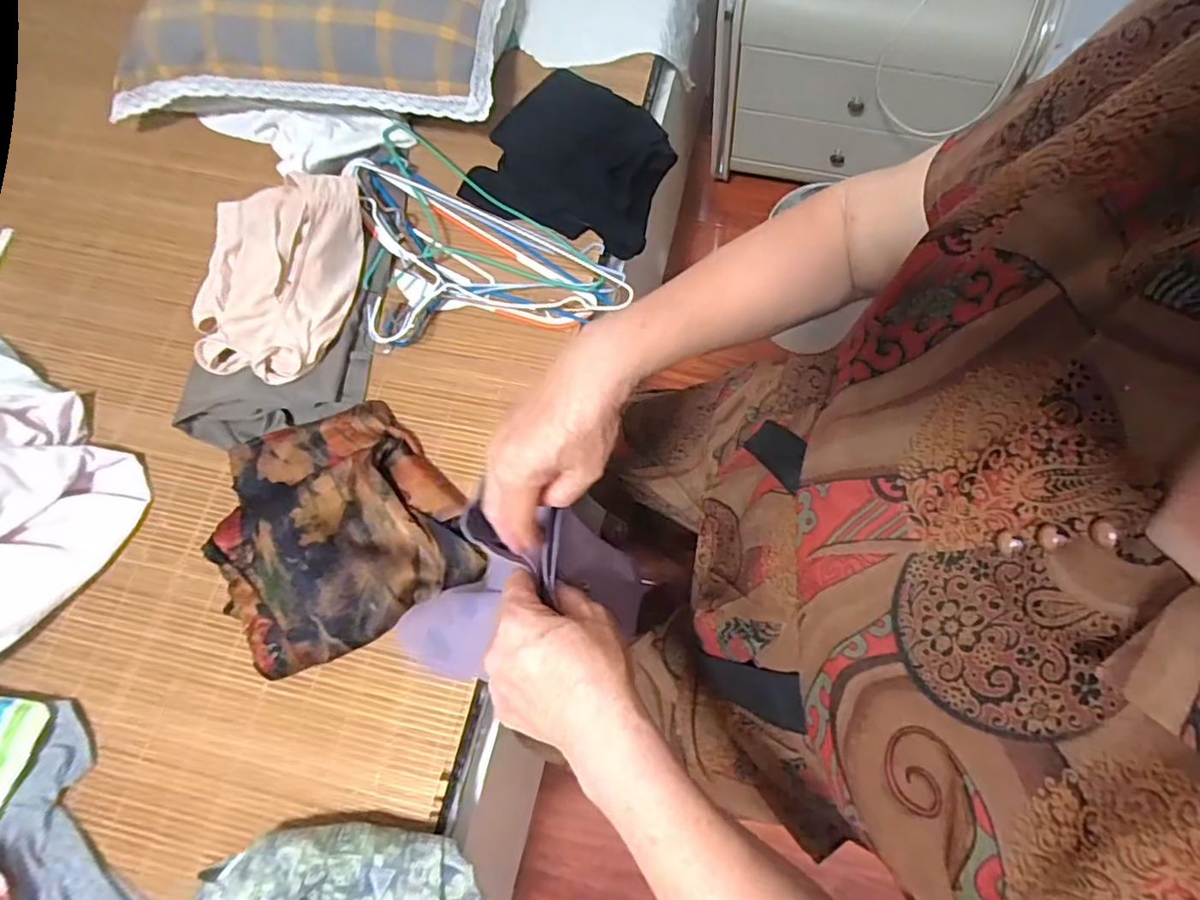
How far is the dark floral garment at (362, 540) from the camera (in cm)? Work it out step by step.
Edge pixels: (229, 603), (465, 499)
True size ≈ 28.3 cm
Size in pixels = √((465 - 229)² + (603 - 499)²) = 258 px
Focal length ≈ 590 px
Distance from the camera = focal length × true size / size in pixels = 590 × 28.3 / 258 = 64.7 cm
